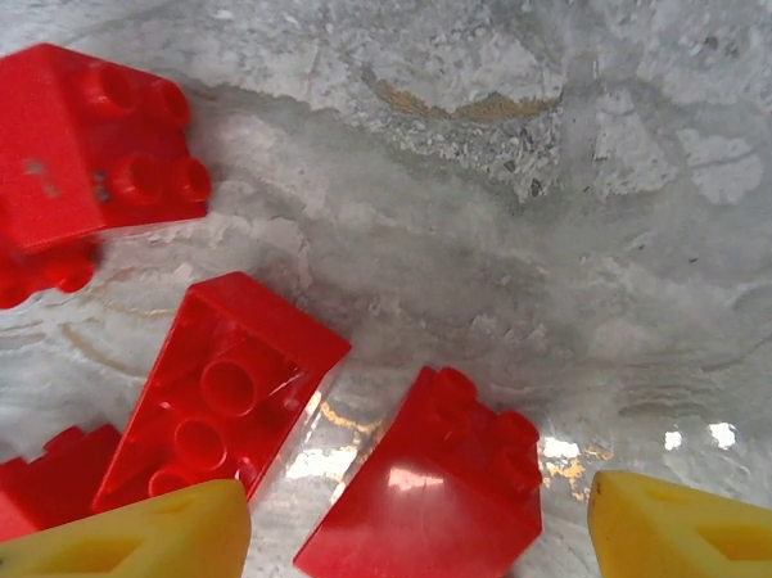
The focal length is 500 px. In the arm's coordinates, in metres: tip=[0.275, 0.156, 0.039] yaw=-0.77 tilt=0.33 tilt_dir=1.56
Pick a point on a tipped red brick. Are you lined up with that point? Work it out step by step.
Tipped red brick: at (430, 514)
Going straight down, the gripper lands at: (418, 498)
Error right in the picture ≈ 0.004 m
Error up in the picture ≈ 0.001 m
Picture right, in the arm's axes = (cos(yaw), sin(yaw)) = (cos(-0.77), sin(-0.77)) = (0.718, -0.696)
Picture up, in the arm's axes = (-sin(yaw), cos(yaw)) = (0.696, 0.718)
Move = error right × picture right + error up × picture up = 0.004 × (0.718, -0.696) + 0.001 × (0.696, 0.718) = (0.004, -0.002) m
Target = tip + move = (0.275, 0.156) + (0.004, -0.002) = (0.279, 0.154) m
Distance to move = √(0.004² + (-0.002)²) = 0.004 m
Lined up (within 0.02 m)? 0.004 < 0.02, so yes
